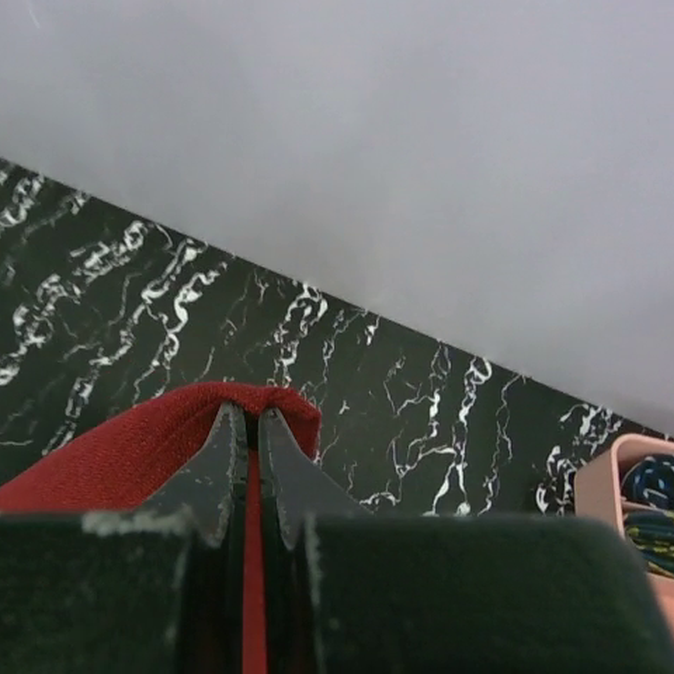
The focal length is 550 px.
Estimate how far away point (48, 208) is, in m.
0.71
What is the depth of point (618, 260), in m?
0.45
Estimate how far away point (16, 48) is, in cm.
55.4
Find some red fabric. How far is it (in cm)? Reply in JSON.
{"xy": [118, 462], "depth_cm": 15.9}
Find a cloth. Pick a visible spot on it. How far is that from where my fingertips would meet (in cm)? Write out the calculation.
Where the fingertips would meet: at (253, 414), depth ≈ 14.9 cm
Cloth: at (664, 480), depth ≈ 52.7 cm
Ahead = object depth - fingertip depth = 52.7 - 14.9 = 37.8 cm
Right of the fingertips ≈ 39.4 cm
Down from the fingertips ≈ 11.4 cm
Distance = √(ahead² + right² + down²) = √(37.8² + 39.4² + 11.4²) = 55.8 cm
